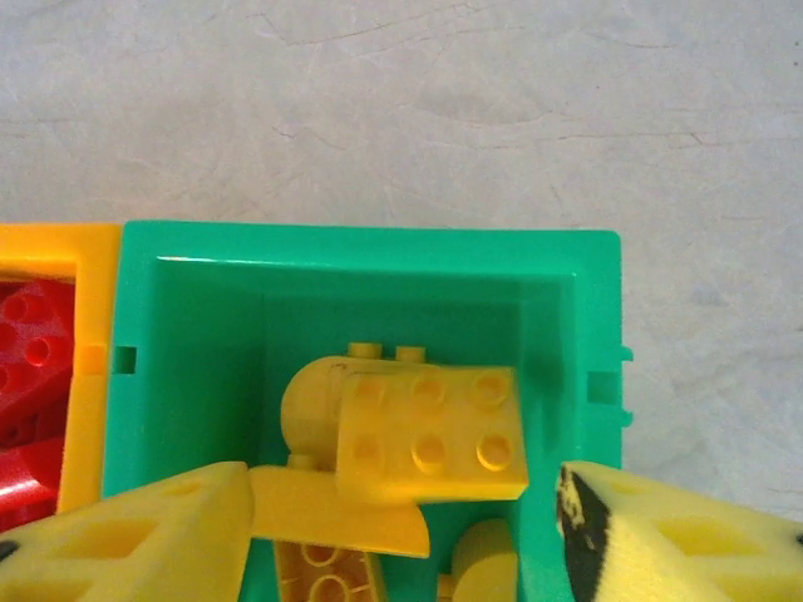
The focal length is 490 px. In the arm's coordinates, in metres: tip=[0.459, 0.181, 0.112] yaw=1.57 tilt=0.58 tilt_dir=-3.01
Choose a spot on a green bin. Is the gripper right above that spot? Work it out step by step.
Green bin: at (190, 376)
Spot straight below the gripper: (415, 452)
Offset right in the image ≈ -0.062 m
Offset up in the image ≈ 0.021 m
Image right, in the arm's axes = (cos(yaw), sin(yaw)) = (cos(1.57), sin(1.57)) = (0.001, 1.000)
Image up, in the arm's axes = (-sin(yaw), cos(yaw)) = (-1.000, 0.001)
Move = offset right × image right + offset up × image up = -0.062 × (0.001, 1.000) + 0.021 × (-1.000, 0.001) = (-0.021, -0.062) m
Goal = tip + move = (0.459, 0.181) + (-0.021, -0.062) = (0.438, 0.119) m
Length of the move = √((-0.021)² + (-0.062)²) = 0.065 m
Lined up (within 0.02 m)? 0.065 ≥ 0.02, so no
